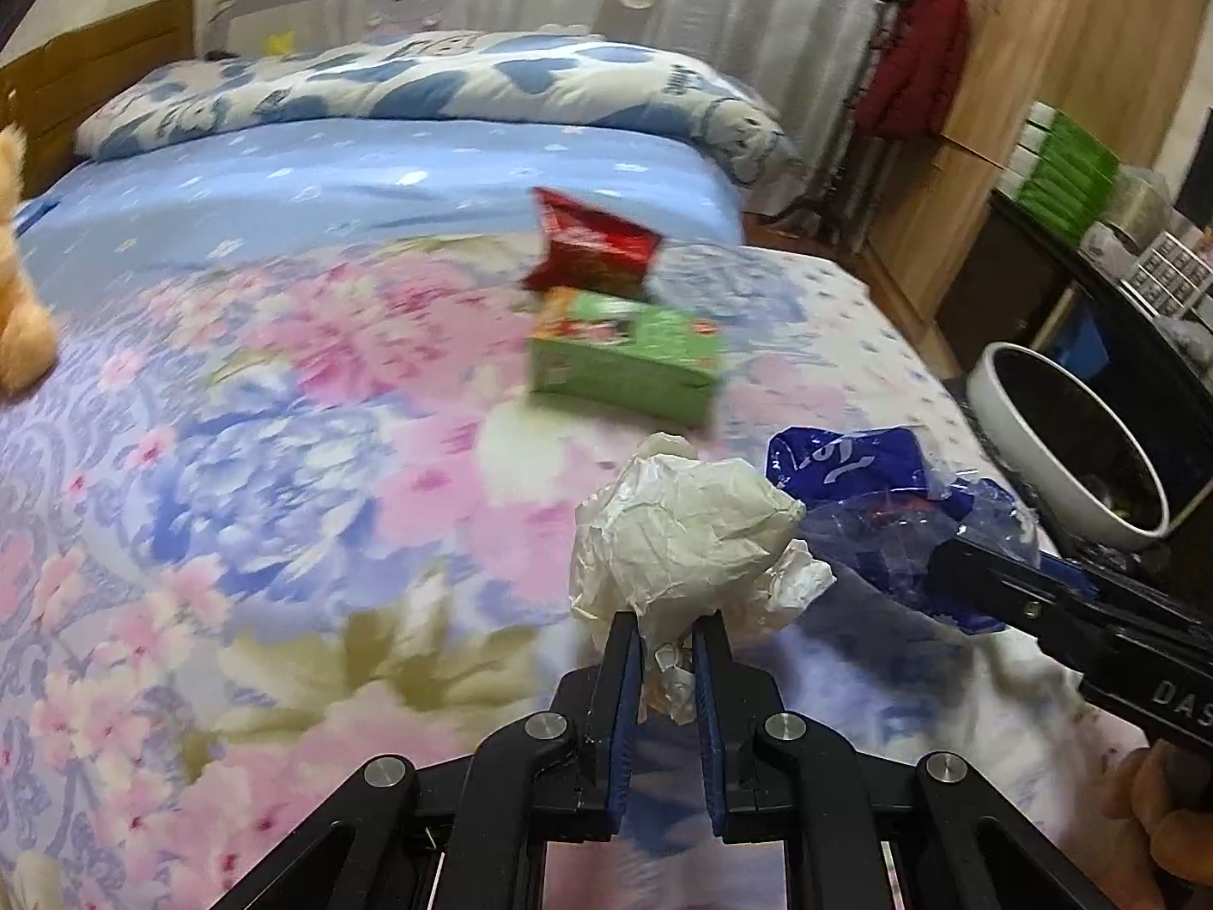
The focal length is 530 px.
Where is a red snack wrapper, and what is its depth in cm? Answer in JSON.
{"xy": [598, 251], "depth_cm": 25.5}
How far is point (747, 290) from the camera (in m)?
0.35
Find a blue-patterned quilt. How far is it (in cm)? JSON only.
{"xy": [507, 77], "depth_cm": 71.2}
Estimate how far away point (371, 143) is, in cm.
60.7
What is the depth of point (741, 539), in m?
0.11
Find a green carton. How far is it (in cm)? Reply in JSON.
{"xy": [651, 360], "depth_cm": 22.3}
